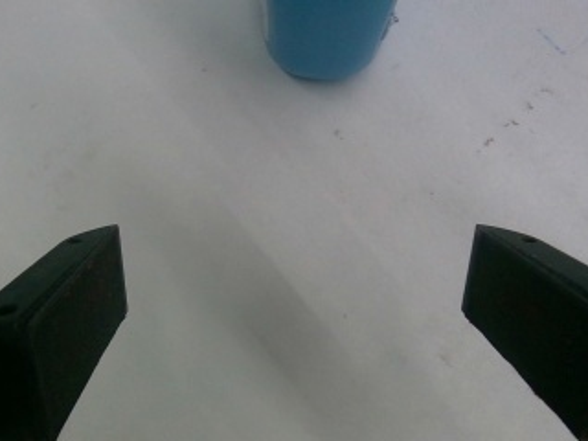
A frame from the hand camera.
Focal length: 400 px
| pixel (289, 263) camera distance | 0.15 m |
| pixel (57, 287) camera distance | 0.07 m |
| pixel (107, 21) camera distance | 0.16 m |
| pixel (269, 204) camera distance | 0.15 m |
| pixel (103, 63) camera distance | 0.16 m |
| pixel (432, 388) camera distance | 0.15 m |
